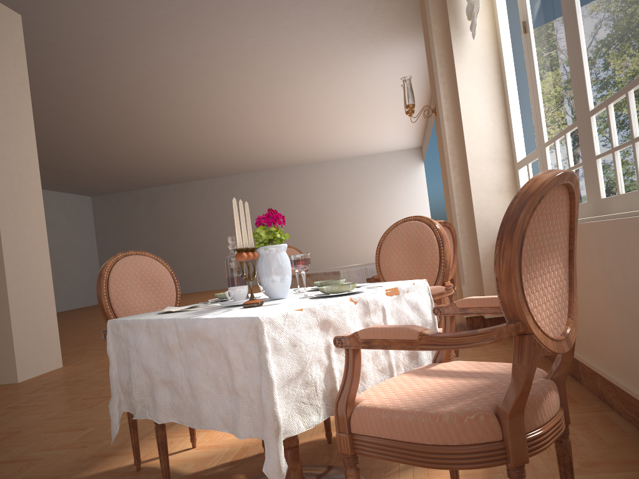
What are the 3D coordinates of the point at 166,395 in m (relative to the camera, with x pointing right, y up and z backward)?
(-0.45, -0.44, -1.63)

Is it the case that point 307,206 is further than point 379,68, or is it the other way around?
point 307,206

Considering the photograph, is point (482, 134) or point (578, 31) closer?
point (578, 31)

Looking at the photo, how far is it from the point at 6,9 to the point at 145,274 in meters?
4.48

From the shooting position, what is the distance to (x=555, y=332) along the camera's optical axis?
1253mm

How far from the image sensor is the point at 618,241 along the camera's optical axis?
205cm

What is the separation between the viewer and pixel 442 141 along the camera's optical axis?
466 cm

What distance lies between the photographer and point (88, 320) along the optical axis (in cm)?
1216

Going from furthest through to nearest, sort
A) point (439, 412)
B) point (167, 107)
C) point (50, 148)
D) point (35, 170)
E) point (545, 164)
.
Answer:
point (50, 148)
point (167, 107)
point (35, 170)
point (545, 164)
point (439, 412)

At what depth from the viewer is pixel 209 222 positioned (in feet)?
65.5

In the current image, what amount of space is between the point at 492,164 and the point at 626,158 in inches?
83.9

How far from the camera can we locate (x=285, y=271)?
5.86 ft

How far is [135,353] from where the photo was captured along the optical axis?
172cm

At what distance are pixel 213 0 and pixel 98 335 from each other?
200 inches

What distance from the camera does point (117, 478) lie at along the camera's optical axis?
2.26 meters

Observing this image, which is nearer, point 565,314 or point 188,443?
point 565,314

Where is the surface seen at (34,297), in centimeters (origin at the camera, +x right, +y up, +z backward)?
(-274, -49, -531)

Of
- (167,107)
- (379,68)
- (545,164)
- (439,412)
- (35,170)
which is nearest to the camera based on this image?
(439,412)

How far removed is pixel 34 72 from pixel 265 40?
346cm

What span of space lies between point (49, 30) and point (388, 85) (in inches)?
250

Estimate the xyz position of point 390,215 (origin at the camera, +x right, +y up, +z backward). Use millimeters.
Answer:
(2430, 1056, -18988)

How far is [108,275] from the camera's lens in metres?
2.37

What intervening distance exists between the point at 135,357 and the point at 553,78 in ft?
8.78
